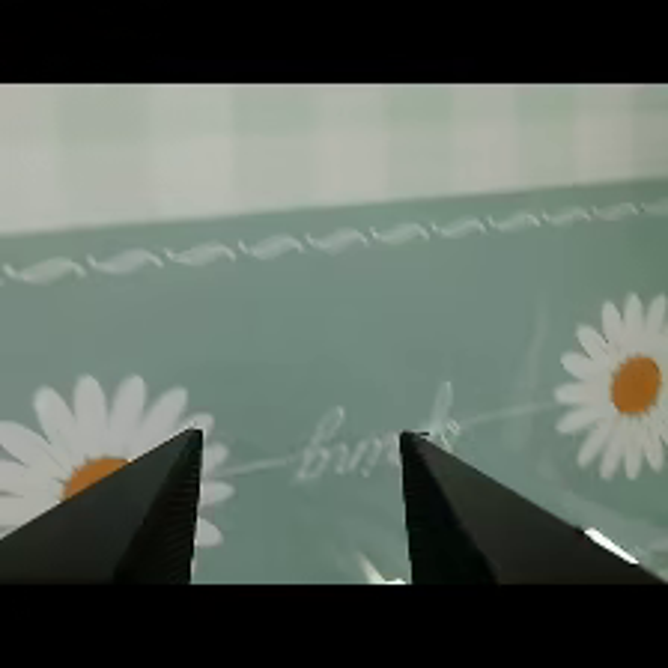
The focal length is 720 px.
Query: how far away is the spot at pixel x=341, y=371 from the camera in this shot
(in cm)
Result: approximately 37.3 centimetres
Query: Estimate the camera's range to the spot at pixel x=383, y=469. (in cm)
Result: approximately 38.7 centimetres
Query: Work out which of the spot at pixel x=40, y=418 and the spot at pixel x=386, y=389 is closer to the camera.
Result: the spot at pixel x=40, y=418
Query: Does the spot at pixel x=588, y=129 sit beyond the 20 centimetres mark from the camera? Write 1 for yes and 0 for no.
Result: 1
Query: Report the depth value at the spot at pixel x=529, y=284. (in cm)
Result: approximately 40.7 centimetres
Query: What distance is the spot at pixel x=195, y=418 from the camera at? (in cm)
Result: approximately 34.8 centimetres
